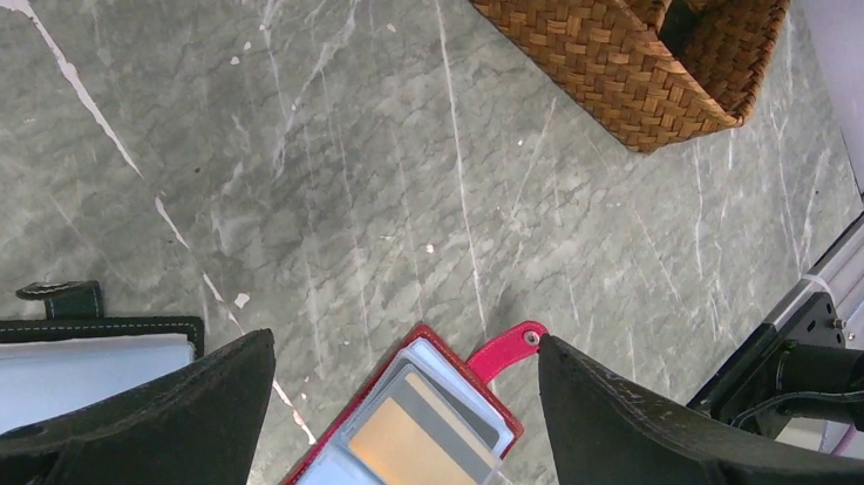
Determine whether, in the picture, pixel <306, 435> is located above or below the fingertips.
below
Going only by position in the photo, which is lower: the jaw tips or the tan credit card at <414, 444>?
the tan credit card at <414, 444>
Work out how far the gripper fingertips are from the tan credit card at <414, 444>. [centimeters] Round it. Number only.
16
